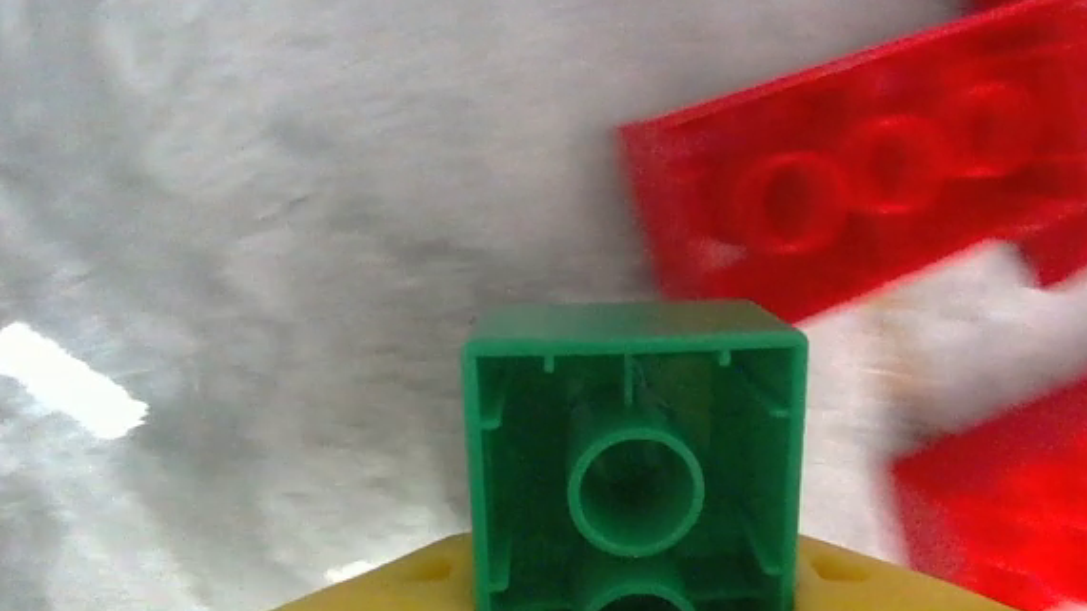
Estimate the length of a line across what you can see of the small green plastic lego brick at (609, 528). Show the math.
Actual span ≈ 3.0 cm
Endpoints: (474, 528), (794, 528)
Span in the image = 794 - 474 = 320 px
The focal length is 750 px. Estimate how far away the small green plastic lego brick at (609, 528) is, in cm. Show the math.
Depth = focal length · actual span / span in the image = 750 · 3.0 / 320 = 7.0 cm
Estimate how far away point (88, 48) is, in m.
0.091
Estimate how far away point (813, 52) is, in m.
0.119
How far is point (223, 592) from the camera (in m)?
0.106
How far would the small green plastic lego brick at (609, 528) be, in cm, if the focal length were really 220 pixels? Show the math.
Depth = focal length · actual span / span in the image = 220 · 3.0 / 320 = 2.1 cm
